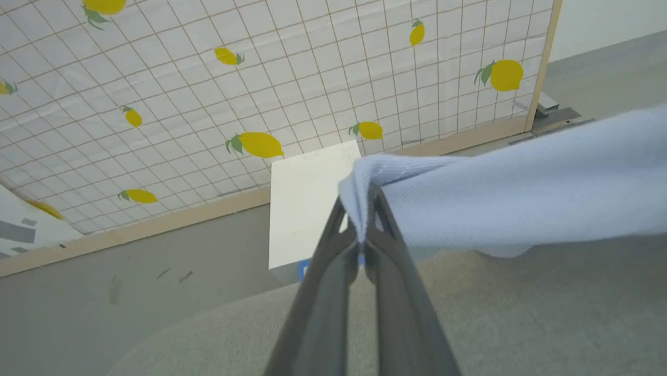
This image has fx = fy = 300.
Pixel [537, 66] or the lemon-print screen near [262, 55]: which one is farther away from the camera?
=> pixel [537, 66]
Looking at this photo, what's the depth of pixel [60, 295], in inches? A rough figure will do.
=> 33 in
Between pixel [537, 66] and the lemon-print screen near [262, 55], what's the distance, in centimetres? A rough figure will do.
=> 61 cm
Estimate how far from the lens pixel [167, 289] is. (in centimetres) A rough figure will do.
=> 75 cm
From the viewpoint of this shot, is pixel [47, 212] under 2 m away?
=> yep
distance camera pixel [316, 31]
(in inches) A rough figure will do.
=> 21 in
